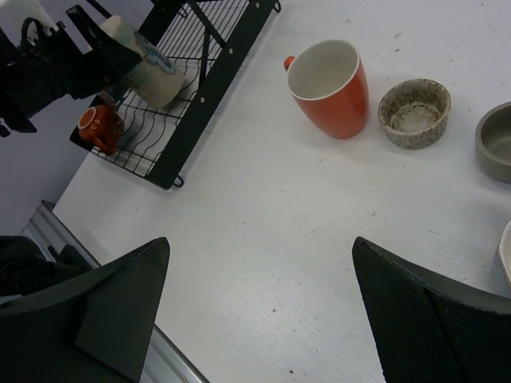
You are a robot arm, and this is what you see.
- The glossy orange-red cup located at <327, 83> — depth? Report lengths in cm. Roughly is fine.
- 38 centimeters
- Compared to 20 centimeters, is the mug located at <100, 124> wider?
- no
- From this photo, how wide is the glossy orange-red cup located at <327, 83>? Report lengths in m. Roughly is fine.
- 0.08 meters
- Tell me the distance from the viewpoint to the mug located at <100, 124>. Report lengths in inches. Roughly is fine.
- 23 inches
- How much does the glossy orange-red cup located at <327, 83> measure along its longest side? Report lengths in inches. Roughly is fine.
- 5 inches
